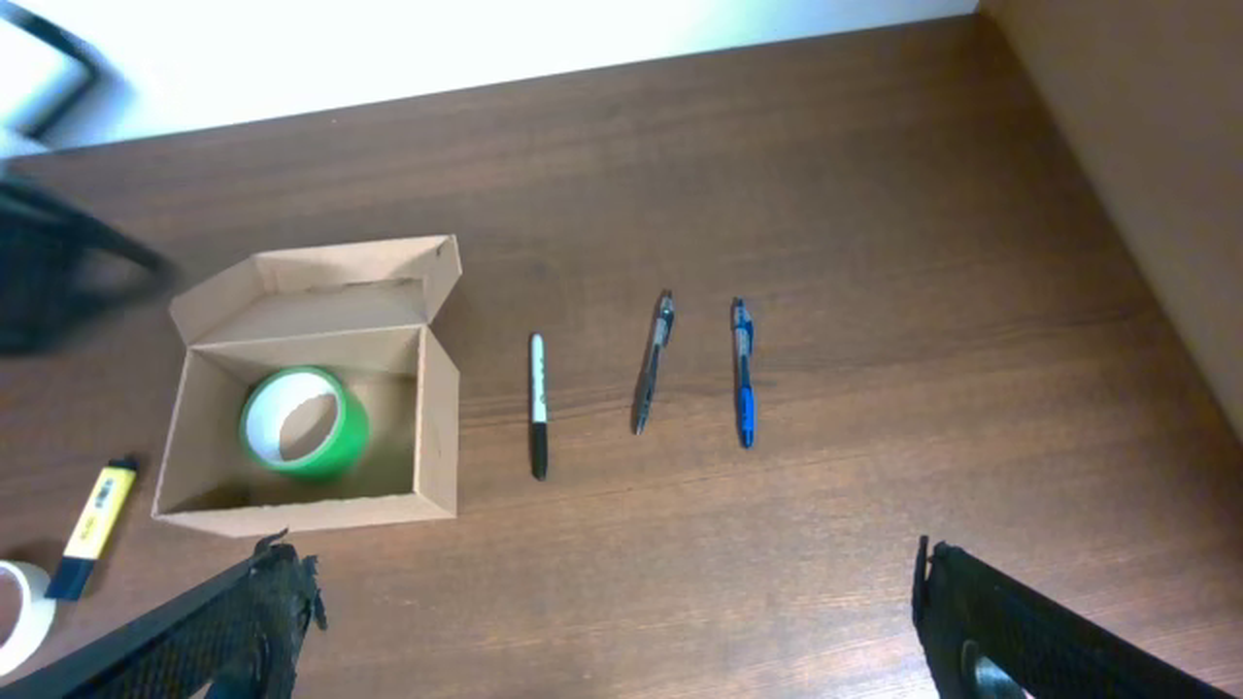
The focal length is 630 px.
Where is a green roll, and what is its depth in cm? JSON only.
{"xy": [300, 385], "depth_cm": 54.4}
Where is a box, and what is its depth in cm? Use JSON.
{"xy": [331, 307], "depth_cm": 54.5}
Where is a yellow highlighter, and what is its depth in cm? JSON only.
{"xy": [119, 474], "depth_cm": 54.3}
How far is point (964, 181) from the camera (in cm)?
65.2
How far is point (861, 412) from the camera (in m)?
0.553
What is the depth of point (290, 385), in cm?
54.1
